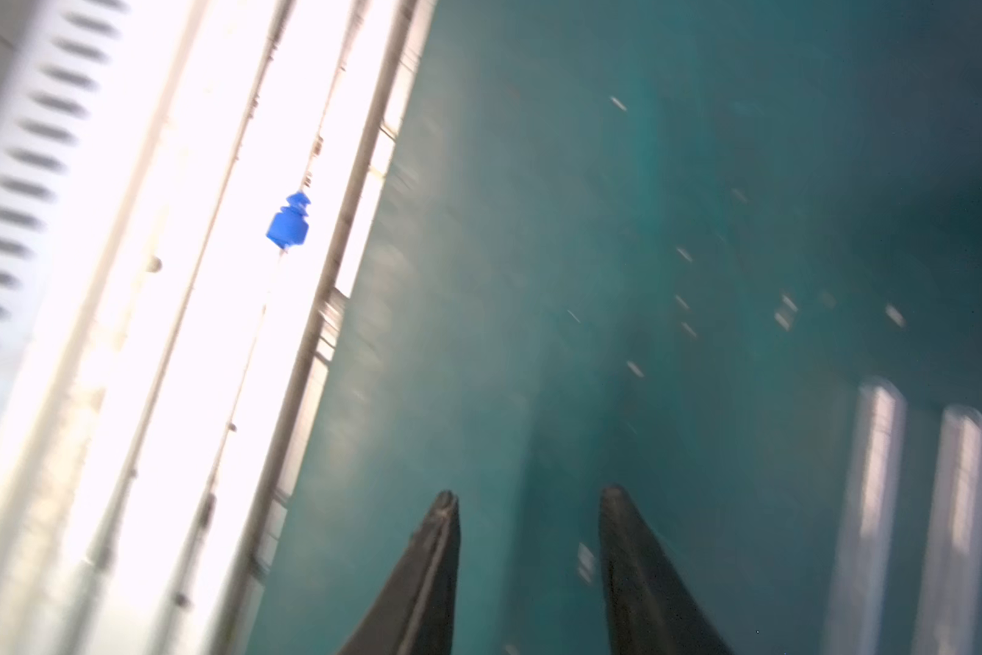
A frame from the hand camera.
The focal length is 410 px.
Which direction, right or left, do you sweep the loose stopper to get it farther from the gripper, as the camera sees it? Answer in JSON.
Answer:
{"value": "left"}
If the gripper's shell got scuffed by the loose stopper, which side, right or left in the camera's view, would the scuff most likely be on? Answer in JSON.
Answer:
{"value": "left"}
